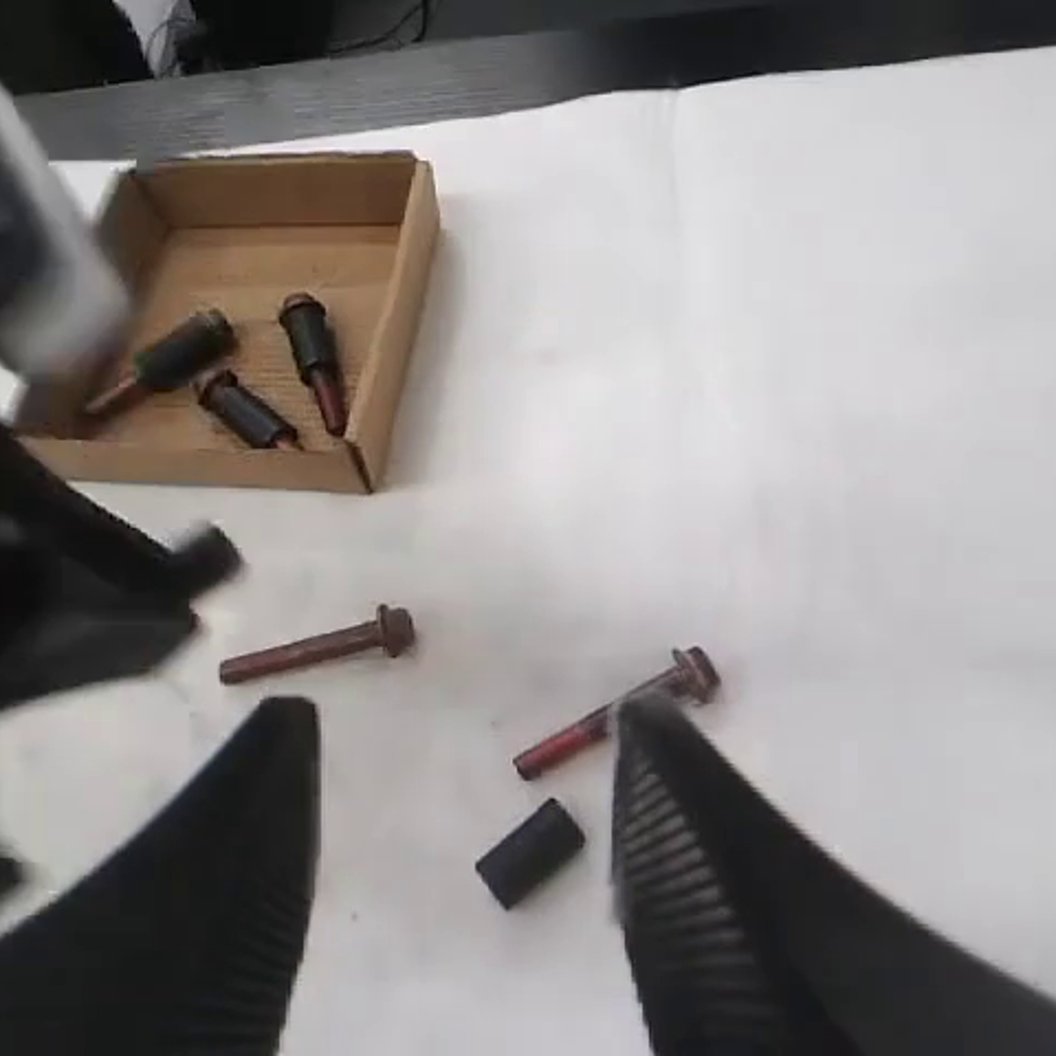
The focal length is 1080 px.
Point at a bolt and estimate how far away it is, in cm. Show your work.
Location: (390, 632)
Opposite edges: (237, 656), (412, 627)
Apparent size = √((412 - 237)² + (656 - 627)²) = 177 px
Real size ≈ 6.8 cm
Distance = focal length × real size / apparent size = 1080 × 6.8 / 177 = 41.5 cm
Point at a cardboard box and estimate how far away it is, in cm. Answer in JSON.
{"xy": [203, 232], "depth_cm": 53.7}
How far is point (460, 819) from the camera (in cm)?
36.4
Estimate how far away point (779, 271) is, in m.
0.464
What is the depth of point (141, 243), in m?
0.522
